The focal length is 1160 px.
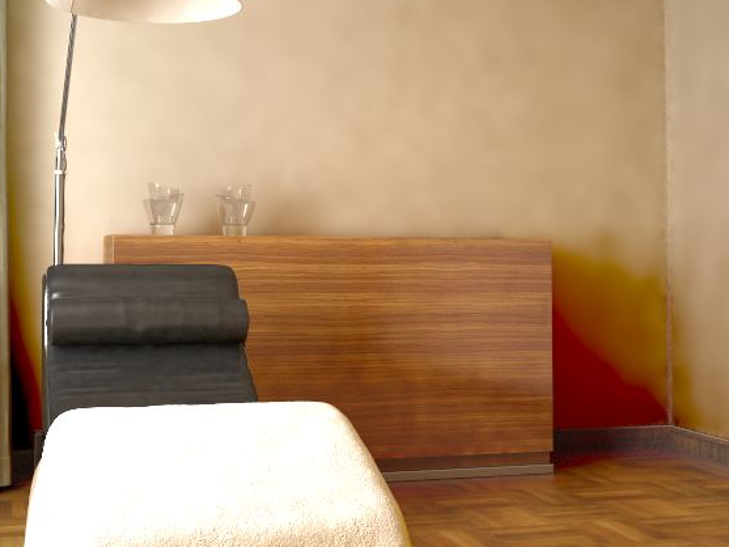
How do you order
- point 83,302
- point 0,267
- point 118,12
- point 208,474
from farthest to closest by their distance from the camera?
point 0,267, point 83,302, point 118,12, point 208,474

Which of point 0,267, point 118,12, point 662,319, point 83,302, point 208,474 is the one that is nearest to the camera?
point 208,474

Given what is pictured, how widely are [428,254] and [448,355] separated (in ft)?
1.26

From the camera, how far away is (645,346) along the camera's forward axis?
513 centimetres

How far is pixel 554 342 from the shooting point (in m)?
5.00

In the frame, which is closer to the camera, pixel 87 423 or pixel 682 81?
pixel 87 423

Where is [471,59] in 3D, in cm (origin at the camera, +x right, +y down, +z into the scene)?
(46, -91, 486)

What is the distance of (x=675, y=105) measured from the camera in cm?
507

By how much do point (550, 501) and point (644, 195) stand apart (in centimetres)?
168

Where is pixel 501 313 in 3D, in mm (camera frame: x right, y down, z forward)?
(522, 149, 4440)

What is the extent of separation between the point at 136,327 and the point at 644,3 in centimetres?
297

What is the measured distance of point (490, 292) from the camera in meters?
4.43

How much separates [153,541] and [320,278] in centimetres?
229

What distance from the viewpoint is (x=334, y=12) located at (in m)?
4.68

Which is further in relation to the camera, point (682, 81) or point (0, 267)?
point (682, 81)

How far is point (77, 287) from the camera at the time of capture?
3.39 meters

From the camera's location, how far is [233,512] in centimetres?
208

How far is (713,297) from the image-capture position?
484 centimetres

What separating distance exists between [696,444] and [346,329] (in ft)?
5.62

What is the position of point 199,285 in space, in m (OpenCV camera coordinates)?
(-0.50, 0.04, 3.50)

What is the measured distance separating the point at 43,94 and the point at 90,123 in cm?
21

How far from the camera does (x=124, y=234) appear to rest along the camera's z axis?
4010 mm

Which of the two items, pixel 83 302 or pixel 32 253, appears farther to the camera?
pixel 32 253
